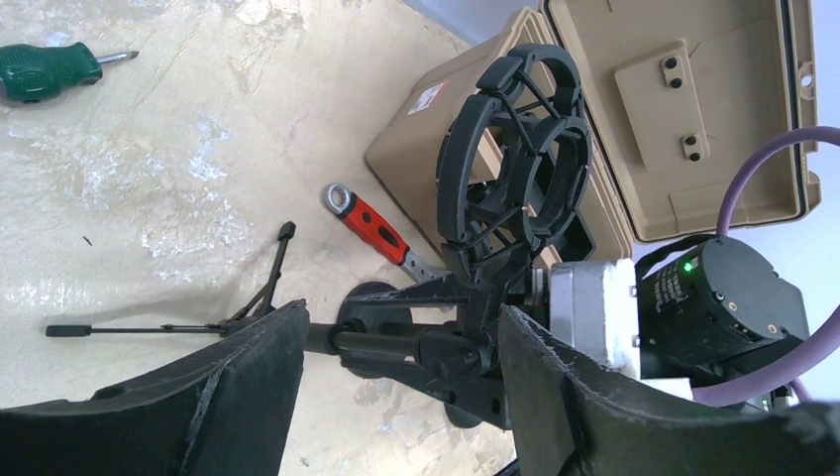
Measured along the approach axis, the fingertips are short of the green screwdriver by 17.6 cm.
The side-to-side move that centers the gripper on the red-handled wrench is 6.8 cm left.
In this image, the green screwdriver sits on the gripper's left.
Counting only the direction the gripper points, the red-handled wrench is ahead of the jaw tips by 25.8 cm.
